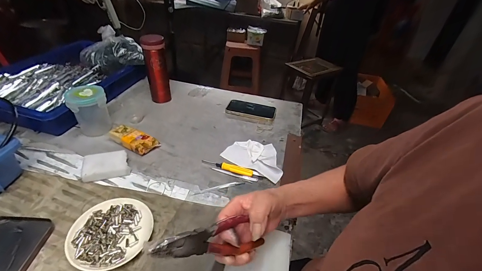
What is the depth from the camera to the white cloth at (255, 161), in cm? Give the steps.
Edge pixels: (227, 146), (283, 173)
Real span across the line of sight ≈ 14.4 cm
Apparent span = sqrt((283 - 227)^2 + (173 - 146)^2) = 62 px
Focal length ≈ 230 px
Depth = focal length * real span / apparent span = 230 * 14.4 / 62 = 53.4 cm
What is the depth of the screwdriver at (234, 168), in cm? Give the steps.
Edge pixels: (202, 160), (259, 175)
Real span across the line of sight ≈ 13.0 cm
Apparent span = sqrt((259 - 202)^2 + (175 - 160)^2) = 59 px
Depth = focal length * real span / apparent span = 230 * 13.0 / 59 = 50.7 cm
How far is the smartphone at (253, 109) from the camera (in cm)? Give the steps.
Edge pixels: (227, 105), (275, 115)
Real span across the line of sight ≈ 15.1 cm
Apparent span = sqrt((275 - 227)^2 + (115 - 105)^2) = 49 px
Depth = focal length * real span / apparent span = 230 * 15.1 / 49 = 70.9 cm
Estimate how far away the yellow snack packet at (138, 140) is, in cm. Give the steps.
Edge pixels: (112, 128), (153, 149)
Real span across the line of sight ≈ 10.8 cm
Apparent span = sqrt((153 - 112)^2 + (149 - 128)^2) = 46 px
Depth = focal length * real span / apparent span = 230 * 10.8 / 46 = 54.0 cm
